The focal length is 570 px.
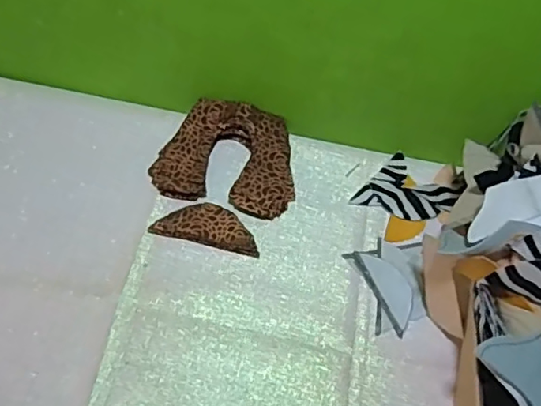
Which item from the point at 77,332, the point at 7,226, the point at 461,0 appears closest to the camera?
the point at 461,0

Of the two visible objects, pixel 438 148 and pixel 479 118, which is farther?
pixel 438 148

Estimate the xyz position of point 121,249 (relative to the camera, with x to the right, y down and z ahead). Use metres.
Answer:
(-0.173, 0.055, 0.664)

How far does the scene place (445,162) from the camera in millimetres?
746

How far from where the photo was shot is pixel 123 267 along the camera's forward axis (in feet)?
2.142

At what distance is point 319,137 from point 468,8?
264 mm

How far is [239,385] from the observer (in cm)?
59.7

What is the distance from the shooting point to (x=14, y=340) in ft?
1.977

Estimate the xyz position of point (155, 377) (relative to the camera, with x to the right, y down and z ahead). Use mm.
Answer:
(-119, 182, 595)

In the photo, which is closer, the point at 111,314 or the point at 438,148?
the point at 111,314

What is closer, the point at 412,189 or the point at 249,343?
the point at 249,343

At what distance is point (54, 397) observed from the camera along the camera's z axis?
572mm

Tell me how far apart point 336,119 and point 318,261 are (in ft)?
0.617

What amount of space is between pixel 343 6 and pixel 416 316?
34.5 cm

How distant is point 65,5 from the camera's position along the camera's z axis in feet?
2.173

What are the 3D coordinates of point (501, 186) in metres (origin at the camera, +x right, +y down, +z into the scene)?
(0.219, -0.015, 0.542)

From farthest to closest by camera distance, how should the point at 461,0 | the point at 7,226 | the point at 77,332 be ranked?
1. the point at 7,226
2. the point at 77,332
3. the point at 461,0

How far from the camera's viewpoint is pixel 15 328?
2.005 ft

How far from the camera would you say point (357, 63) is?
643mm

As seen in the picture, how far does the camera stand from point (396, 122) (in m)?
0.717

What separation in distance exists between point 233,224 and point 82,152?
22.5cm

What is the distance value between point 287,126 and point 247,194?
4.63 inches

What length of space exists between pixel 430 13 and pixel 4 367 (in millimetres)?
559
